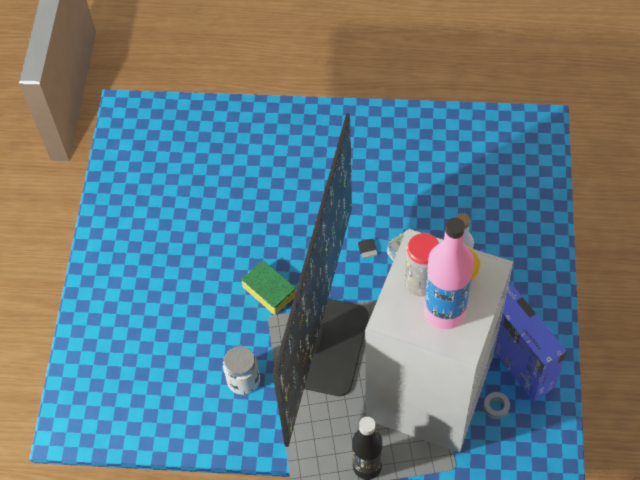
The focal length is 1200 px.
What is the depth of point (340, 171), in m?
2.367
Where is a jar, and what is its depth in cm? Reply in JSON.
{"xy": [418, 262], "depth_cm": 209.1}
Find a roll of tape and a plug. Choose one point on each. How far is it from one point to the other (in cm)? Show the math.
Roll of tape: pixel (499, 398), depth ≈ 253.3 cm
Plug: pixel (367, 248), depth ≈ 272.9 cm
Offset in the image plane ≈ 41.5 cm
Depth offset = 272.9 − 253.3 = 19.6 cm
Distance = √(offset in the image plane² + depth offset²) = √(41.5² + 19.6²) = 45.9 cm
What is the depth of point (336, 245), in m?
2.513
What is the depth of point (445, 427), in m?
2.402
